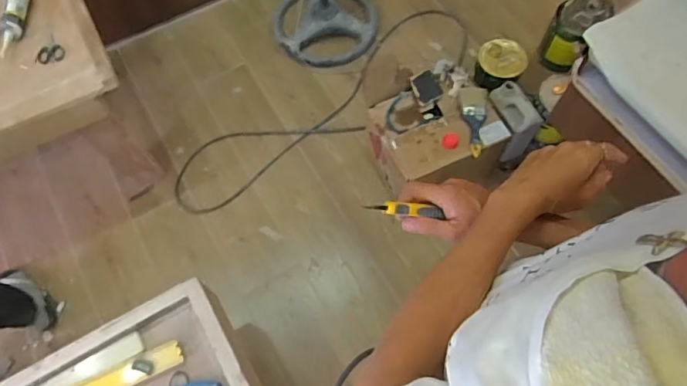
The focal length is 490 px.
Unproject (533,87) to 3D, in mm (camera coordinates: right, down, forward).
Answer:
(747, -415, 1942)

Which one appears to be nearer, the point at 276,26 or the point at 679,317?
the point at 679,317

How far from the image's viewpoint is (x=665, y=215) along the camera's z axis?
90.5cm

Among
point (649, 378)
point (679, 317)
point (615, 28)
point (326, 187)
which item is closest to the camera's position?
point (649, 378)

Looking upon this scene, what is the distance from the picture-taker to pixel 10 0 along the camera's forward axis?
1.229 meters

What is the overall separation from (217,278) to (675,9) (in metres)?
1.352

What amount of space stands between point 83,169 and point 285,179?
0.777m

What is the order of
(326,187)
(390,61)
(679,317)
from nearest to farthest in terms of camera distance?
(679,317) → (390,61) → (326,187)

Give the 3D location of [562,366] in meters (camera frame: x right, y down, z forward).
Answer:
(0.084, 0.066, 0.188)

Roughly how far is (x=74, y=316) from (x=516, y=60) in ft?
5.491

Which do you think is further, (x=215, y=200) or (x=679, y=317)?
(x=215, y=200)

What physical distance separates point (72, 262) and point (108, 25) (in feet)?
3.014

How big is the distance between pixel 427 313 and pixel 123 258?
1.399 meters

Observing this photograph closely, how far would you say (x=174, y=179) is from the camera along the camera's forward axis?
67.59 inches

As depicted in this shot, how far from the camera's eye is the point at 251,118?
1816mm

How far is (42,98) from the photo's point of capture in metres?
1.155

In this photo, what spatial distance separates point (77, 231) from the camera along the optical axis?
5.269 ft

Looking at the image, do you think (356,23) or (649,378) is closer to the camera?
(649,378)

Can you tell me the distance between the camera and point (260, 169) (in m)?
1.697

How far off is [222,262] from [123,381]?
0.563 metres

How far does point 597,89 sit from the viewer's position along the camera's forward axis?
946 millimetres

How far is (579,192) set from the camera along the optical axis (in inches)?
21.25

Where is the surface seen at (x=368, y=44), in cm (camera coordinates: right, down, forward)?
(10.2, -60.4, 200.2)
